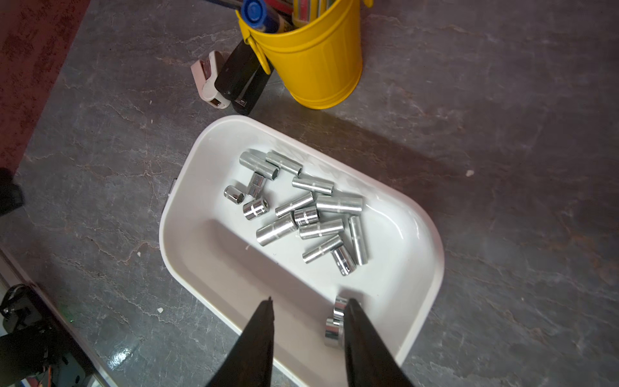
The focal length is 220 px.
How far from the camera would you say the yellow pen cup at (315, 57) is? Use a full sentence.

The yellow pen cup at (315, 57) appears at a camera distance of 0.18 m.

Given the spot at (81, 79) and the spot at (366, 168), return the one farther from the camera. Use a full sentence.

Of the pair the spot at (81, 79) and the spot at (366, 168), the one farther out is the spot at (81, 79).

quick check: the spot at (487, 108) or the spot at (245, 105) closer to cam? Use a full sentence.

The nearer to the camera, of the spot at (487, 108) and the spot at (245, 105), is the spot at (487, 108).

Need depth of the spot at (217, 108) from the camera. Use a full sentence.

From the lens, the spot at (217, 108) is about 0.31 m away.

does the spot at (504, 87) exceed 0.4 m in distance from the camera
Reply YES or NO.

NO.

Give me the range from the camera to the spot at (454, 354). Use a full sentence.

The camera is separated from the spot at (454, 354) by 0.20 m.

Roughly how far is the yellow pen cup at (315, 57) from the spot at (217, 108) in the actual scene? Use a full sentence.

As the crow flies, the yellow pen cup at (315, 57) to the spot at (217, 108) is 0.18 m.

